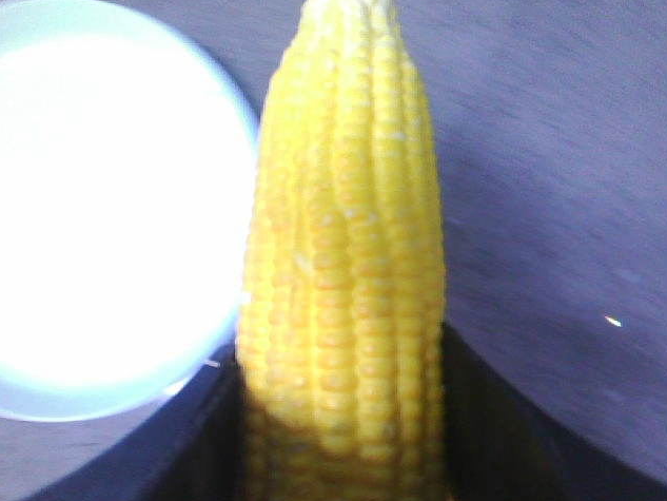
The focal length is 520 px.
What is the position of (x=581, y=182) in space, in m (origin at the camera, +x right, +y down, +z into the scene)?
(0.114, -0.031, 0.241)

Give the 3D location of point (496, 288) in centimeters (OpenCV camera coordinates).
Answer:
(7.4, 1.7, 23.6)

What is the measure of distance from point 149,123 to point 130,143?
0.042 feet

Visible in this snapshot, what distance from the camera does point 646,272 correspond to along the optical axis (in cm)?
23.6

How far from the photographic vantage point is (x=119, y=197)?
0.781 feet

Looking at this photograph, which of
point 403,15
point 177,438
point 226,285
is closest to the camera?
point 177,438

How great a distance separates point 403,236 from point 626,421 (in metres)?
0.19

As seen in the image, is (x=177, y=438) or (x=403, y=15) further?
(x=403, y=15)

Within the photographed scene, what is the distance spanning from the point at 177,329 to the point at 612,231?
0.658 feet

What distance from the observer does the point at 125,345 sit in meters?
0.23

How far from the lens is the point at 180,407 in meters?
0.09

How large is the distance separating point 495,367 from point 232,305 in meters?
0.12

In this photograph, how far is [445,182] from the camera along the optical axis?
0.793 feet

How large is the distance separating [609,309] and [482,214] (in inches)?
2.74

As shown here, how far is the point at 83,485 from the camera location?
0.07 metres

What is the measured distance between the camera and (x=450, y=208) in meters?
0.24

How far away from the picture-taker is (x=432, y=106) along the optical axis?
0.25 meters

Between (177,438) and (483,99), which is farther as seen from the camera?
(483,99)

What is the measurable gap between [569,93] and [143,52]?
20.0 cm

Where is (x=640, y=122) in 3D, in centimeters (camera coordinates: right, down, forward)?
(14.3, -6.0, 24.4)

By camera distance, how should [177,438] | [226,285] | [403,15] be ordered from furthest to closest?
[403,15], [226,285], [177,438]

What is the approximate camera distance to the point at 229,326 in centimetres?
21.8

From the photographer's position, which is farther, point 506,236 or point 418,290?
point 506,236
